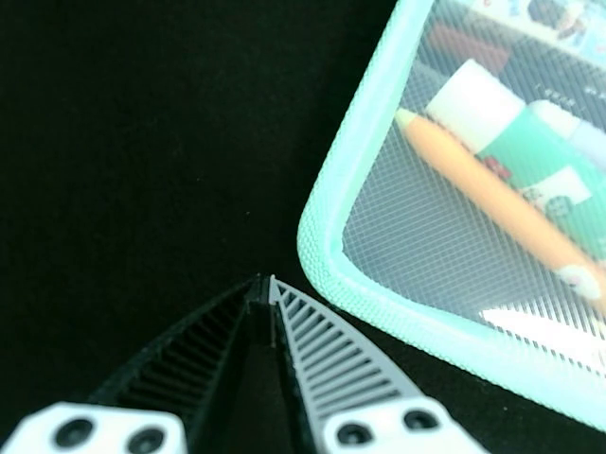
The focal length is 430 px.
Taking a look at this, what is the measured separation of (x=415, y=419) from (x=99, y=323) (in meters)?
0.126

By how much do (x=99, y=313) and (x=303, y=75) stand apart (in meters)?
0.118

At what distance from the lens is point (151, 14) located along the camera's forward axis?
17.1cm

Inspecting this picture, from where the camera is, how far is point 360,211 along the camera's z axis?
15.6 cm

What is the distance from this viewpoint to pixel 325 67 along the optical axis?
16.4 cm

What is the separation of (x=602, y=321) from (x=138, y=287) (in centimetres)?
16.8

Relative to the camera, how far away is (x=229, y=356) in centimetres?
10.2

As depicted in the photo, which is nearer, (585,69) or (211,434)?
(211,434)

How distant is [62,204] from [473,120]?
0.516ft

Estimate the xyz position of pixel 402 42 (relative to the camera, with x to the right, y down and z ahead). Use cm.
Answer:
(3.5, -6.5, 14.9)

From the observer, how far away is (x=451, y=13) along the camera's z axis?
0.532 ft

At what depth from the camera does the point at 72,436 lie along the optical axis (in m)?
0.070

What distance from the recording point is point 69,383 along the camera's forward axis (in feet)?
0.517

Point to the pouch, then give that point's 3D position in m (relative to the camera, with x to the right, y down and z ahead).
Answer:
(321, 241), at (0.006, 0.004, 0.142)

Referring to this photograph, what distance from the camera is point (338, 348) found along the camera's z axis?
99mm

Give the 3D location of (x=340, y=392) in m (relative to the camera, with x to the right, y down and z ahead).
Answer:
(0.008, 0.033, 0.086)
